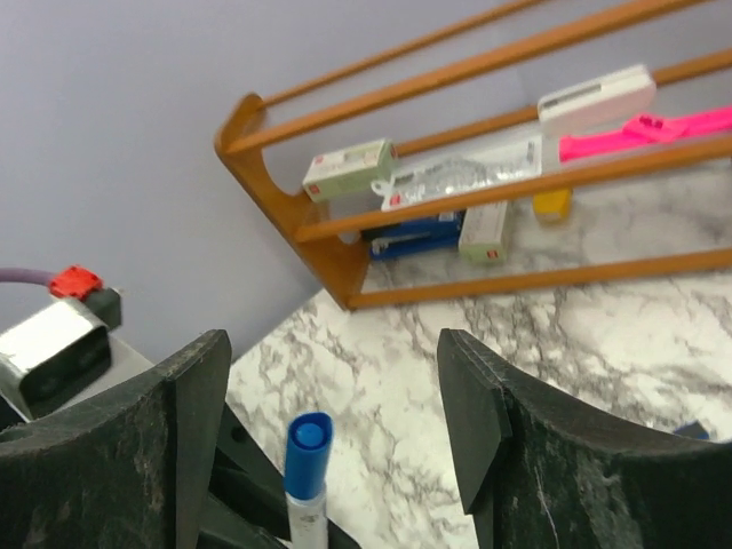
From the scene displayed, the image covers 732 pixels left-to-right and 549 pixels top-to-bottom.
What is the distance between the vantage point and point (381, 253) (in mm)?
738

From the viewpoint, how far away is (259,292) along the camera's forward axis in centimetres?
77.6

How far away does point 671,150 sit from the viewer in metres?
0.42

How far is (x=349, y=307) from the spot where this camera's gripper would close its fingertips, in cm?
54.9

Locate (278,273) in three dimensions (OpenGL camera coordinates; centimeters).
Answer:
(-13.8, 0.1, -77.7)

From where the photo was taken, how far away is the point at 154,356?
736 millimetres

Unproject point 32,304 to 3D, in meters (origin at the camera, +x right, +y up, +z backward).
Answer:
(-0.428, -0.039, -0.623)

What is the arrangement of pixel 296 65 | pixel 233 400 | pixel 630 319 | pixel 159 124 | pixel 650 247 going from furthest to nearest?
1. pixel 233 400
2. pixel 296 65
3. pixel 159 124
4. pixel 650 247
5. pixel 630 319

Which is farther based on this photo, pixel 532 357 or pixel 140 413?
pixel 532 357

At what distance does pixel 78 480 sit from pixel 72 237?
0.64 meters

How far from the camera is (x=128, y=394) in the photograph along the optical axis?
9.3 cm

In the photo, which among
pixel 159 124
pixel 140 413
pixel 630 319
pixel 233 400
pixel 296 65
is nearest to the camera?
pixel 140 413

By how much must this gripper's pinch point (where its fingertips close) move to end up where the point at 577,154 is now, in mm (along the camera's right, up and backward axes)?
(206, 131, -317)

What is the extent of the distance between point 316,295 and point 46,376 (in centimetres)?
57.6

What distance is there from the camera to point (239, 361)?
0.76 meters

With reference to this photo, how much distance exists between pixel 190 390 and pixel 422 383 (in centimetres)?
48.8

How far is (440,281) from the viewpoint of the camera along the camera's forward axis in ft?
2.19

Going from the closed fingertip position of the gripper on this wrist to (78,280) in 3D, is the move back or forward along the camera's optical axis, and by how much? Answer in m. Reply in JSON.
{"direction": "forward", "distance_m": 0.084}

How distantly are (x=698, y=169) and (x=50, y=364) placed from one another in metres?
0.67

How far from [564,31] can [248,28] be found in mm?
401

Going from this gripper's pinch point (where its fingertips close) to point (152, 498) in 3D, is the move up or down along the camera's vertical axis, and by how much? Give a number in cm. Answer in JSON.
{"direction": "down", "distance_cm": 2.2}

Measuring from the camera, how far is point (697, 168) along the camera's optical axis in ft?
1.94

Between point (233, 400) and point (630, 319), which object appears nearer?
point (630, 319)

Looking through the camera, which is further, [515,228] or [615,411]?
[515,228]

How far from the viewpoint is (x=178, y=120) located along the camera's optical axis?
2.018 feet

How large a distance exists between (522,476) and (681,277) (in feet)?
1.73

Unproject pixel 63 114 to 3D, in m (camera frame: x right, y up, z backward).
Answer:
(-0.345, 0.182, -0.555)
